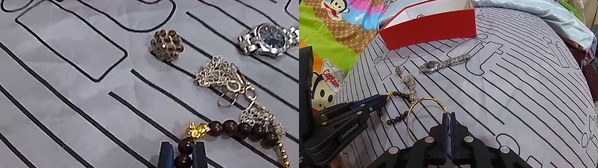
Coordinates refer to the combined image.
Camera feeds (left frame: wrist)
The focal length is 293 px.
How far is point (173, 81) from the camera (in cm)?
16.0
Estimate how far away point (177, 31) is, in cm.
17.9
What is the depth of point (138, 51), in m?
0.167
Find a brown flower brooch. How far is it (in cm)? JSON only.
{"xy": [167, 45], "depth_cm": 16.1}
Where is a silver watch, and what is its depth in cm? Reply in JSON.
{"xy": [276, 38], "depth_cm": 18.1}
